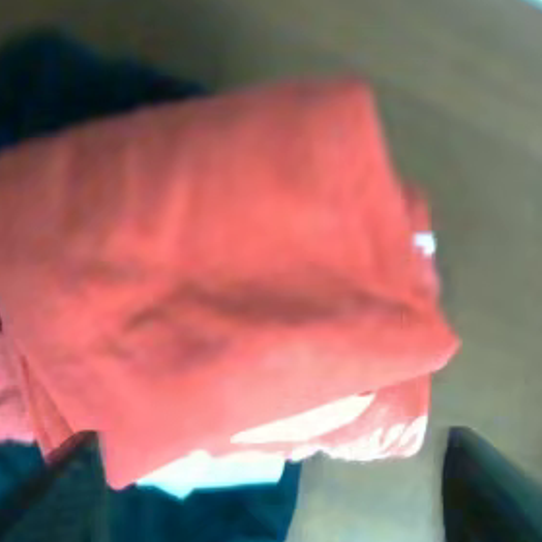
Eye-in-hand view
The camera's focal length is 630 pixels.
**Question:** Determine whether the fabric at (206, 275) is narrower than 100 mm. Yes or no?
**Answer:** no

